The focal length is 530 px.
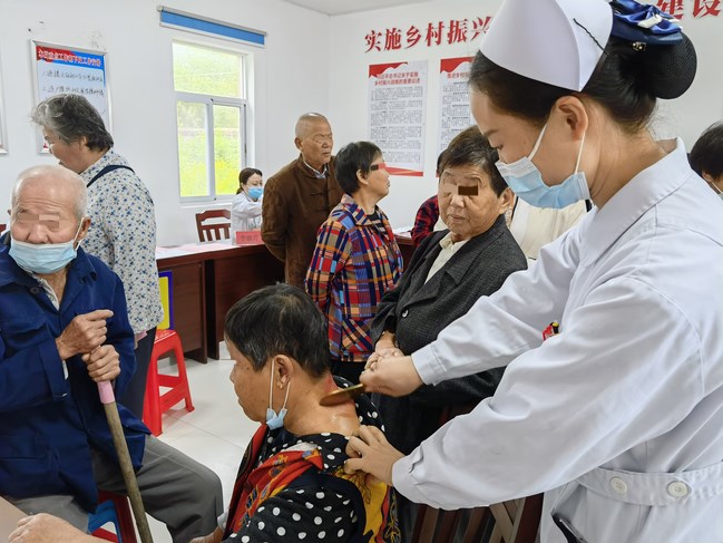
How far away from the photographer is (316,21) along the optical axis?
6.31 m

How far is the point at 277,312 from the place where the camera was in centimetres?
108

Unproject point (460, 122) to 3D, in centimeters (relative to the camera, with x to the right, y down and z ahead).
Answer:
(105, -159, 566)

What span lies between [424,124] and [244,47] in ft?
6.86

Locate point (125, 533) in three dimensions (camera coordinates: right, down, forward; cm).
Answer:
(-71, 78, 159)

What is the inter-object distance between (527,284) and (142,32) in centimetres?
480

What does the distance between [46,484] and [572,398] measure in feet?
4.37

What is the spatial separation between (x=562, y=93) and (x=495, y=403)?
17.8 inches

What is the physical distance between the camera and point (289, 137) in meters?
6.25

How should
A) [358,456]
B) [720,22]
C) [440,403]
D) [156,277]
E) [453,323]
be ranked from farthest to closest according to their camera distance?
[720,22], [156,277], [440,403], [453,323], [358,456]

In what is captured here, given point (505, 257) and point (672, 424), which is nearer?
point (672, 424)

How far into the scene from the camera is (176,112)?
515cm

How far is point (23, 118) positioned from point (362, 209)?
332 centimetres

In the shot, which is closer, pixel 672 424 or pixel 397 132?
pixel 672 424

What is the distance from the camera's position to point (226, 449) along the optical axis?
2.68m

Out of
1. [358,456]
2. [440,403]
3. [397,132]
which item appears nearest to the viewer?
[358,456]

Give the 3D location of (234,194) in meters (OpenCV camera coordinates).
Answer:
(-1.43, -0.86, 5.98)

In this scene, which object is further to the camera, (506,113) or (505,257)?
(505,257)

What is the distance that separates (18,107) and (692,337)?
4.79 meters

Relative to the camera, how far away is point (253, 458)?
119 cm

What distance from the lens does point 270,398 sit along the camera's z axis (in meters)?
1.09

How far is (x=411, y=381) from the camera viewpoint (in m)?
1.12

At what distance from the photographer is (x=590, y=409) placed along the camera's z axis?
26.6 inches
